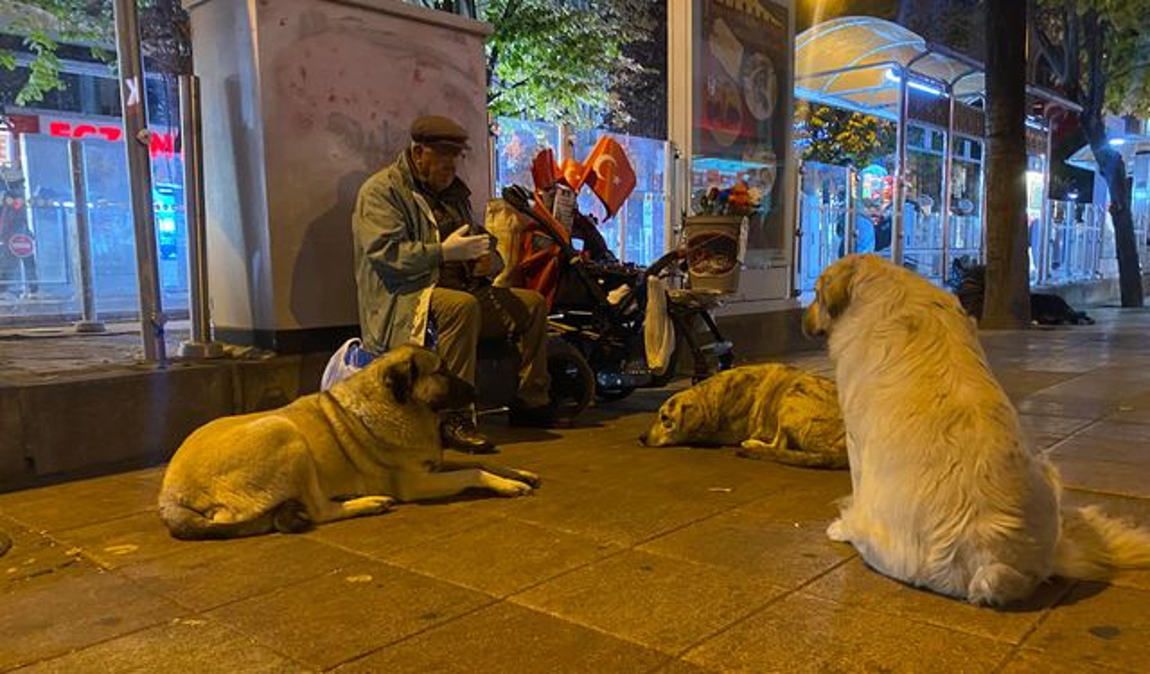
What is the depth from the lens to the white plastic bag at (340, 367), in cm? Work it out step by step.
Opposite edges: (361, 344), (319, 388)
Real size parallel to the image plane ~ 36.2 cm
Size in pixels = sqrt((361 - 319)**2 + (388 - 344)**2) = 61 px
Focal length ~ 850 px
Distance from the camera = focal length * real size / size in pixels = 850 * 36.2 / 61 = 504.4 cm
